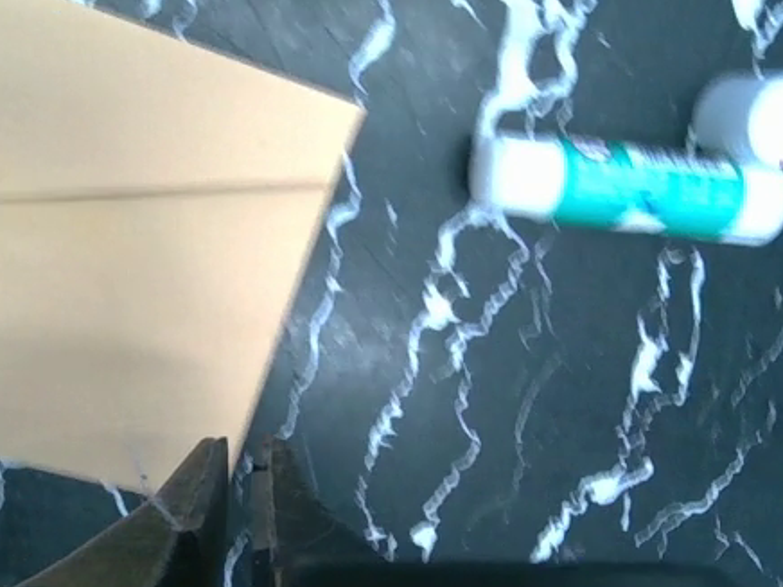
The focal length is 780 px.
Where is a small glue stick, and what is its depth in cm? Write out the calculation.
Pixel: (760, 112)
Endpoints: (755, 164), (766, 74)
Size in the image = √((766 − 755)² + (164 − 74)²) = 91 px
True size ≈ 2.1 cm
Depth = focal length × true size ÷ size in the image = 780 × 2.1 ÷ 91 = 18.0 cm
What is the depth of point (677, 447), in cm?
23.1
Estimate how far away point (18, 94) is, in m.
0.170
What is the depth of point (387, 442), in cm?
21.6
